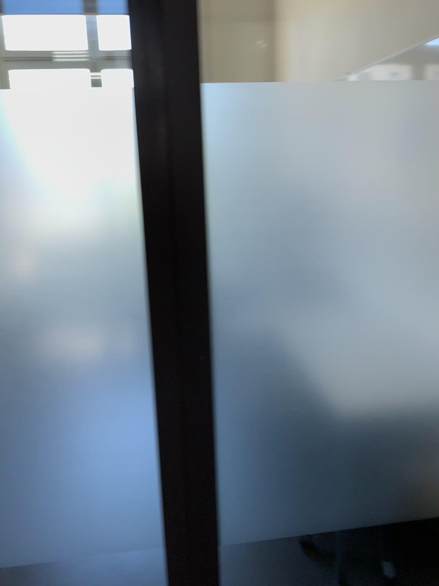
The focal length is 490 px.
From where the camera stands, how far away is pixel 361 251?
1.24 m

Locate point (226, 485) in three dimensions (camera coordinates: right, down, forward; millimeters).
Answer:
(22, 547, 1350)

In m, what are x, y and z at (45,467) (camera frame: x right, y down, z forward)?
(-0.46, 0.48, 1.31)

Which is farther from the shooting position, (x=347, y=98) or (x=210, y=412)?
(x=210, y=412)

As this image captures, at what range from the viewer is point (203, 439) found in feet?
4.25

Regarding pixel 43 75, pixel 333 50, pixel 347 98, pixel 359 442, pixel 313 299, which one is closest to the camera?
pixel 43 75

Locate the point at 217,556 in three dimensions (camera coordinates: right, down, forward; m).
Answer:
(0.00, 0.75, 1.37)

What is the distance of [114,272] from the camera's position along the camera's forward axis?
47.2 inches

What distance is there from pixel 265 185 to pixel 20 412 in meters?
0.84

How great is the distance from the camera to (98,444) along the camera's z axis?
131 centimetres

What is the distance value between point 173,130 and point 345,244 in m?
0.50

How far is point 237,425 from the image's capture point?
4.31ft

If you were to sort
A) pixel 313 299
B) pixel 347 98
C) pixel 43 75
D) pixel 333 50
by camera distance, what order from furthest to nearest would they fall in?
pixel 333 50, pixel 313 299, pixel 347 98, pixel 43 75

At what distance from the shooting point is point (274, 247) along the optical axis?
1.21 metres

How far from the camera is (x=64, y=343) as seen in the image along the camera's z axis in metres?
1.23

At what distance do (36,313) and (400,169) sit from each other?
0.96 meters

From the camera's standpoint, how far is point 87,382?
4.15 feet

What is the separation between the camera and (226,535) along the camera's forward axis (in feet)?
4.53

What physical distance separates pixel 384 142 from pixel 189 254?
21.3 inches

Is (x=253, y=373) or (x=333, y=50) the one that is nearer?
(x=253, y=373)

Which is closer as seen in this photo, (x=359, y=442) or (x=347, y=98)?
(x=347, y=98)

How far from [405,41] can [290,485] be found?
7.08ft

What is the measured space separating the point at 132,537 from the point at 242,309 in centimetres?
74
